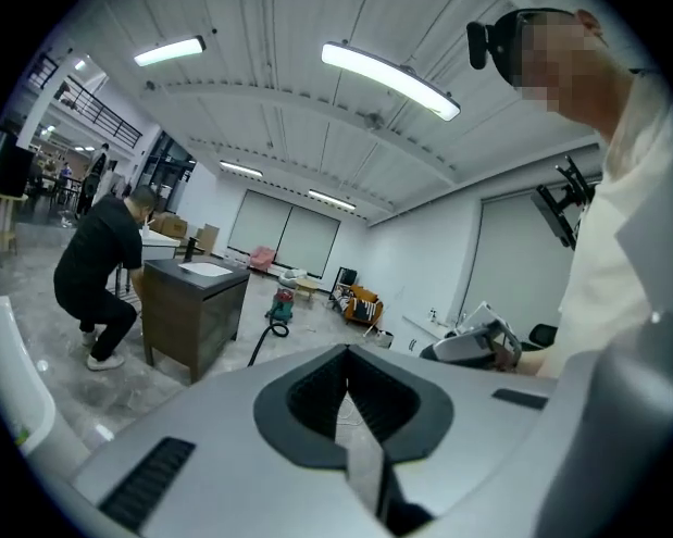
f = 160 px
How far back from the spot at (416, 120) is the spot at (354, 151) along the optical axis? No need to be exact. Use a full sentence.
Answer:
Relative to the camera, the spot at (354, 151) is deeper than the spot at (416, 120) by 3 ft.
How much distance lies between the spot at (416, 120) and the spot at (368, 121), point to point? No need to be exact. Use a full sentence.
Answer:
distance from the spot at (416, 120) to the spot at (368, 121) is roughly 2 ft
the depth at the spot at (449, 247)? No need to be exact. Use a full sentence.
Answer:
From the lens, the spot at (449, 247) is about 6 ft away.
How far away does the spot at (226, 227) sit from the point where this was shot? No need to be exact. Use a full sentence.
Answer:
Relative to the camera, the spot at (226, 227) sits at a depth of 16 ft.
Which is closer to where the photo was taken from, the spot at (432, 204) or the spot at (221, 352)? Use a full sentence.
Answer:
The spot at (432, 204) and the spot at (221, 352) differ in depth, and the closer of them is the spot at (221, 352).
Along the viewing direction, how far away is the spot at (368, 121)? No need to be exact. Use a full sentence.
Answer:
The spot at (368, 121) appears at a camera distance of 4 ft.
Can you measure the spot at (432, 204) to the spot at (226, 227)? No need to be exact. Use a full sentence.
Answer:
The distance from the spot at (432, 204) to the spot at (226, 227) is 19 ft.
